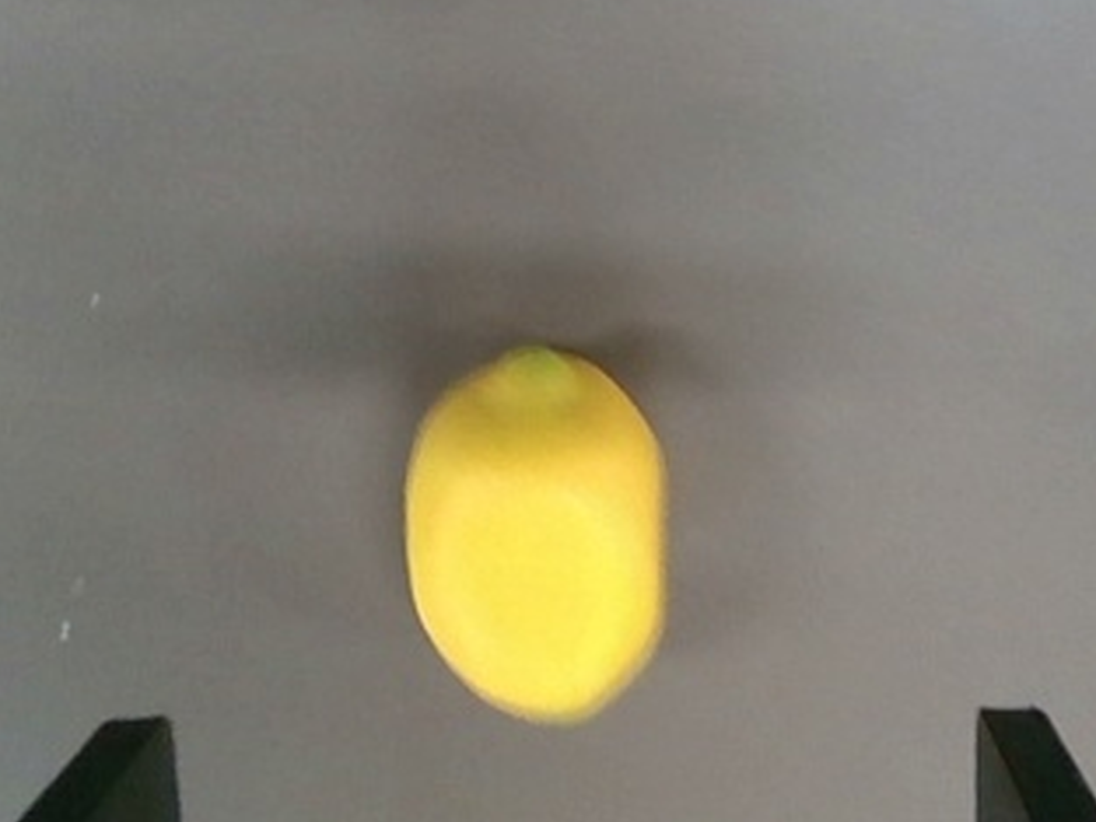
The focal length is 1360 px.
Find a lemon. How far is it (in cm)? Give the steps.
Pixel: (537, 466)
Edge pixels: (535, 348), (535, 718)
Span in pixels = 718 − 348 = 370 px
Physical span ≈ 8.4 cm
Distance from the camera = focal length × physical span / span in pixels = 1360 × 8.4 / 370 = 30.9 cm
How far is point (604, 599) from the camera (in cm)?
29.4
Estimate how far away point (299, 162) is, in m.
0.326
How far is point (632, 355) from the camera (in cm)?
33.6
